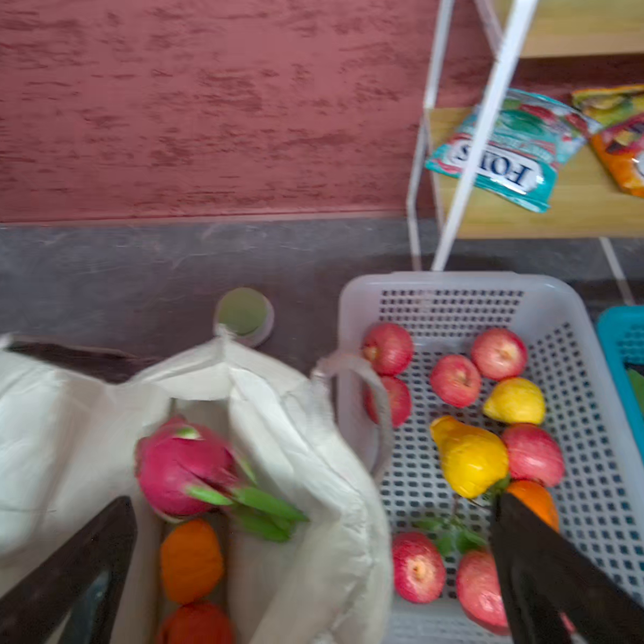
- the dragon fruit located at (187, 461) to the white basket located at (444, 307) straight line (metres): 0.332
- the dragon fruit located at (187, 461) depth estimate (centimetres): 35.1
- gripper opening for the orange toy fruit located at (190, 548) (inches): 2.3
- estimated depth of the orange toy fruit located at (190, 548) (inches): 13.6
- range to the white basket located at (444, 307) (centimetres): 44.4
